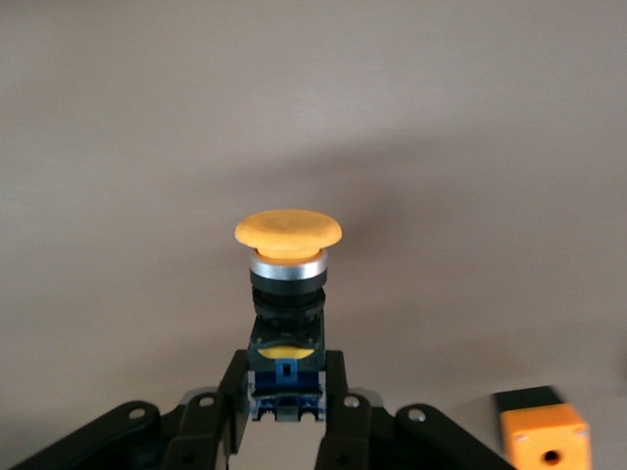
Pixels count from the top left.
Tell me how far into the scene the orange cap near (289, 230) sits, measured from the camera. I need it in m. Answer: The camera is 0.138 meters from the orange cap near (289, 230).
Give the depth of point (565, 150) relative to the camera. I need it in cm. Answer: It's roughly 37.9 centimeters from the lens.
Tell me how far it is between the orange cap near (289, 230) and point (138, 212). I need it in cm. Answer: My estimate is 34.8 centimeters.
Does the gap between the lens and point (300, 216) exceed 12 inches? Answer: No
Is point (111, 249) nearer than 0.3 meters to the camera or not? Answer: No
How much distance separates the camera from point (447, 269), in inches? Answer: About 16.6 inches from the camera.
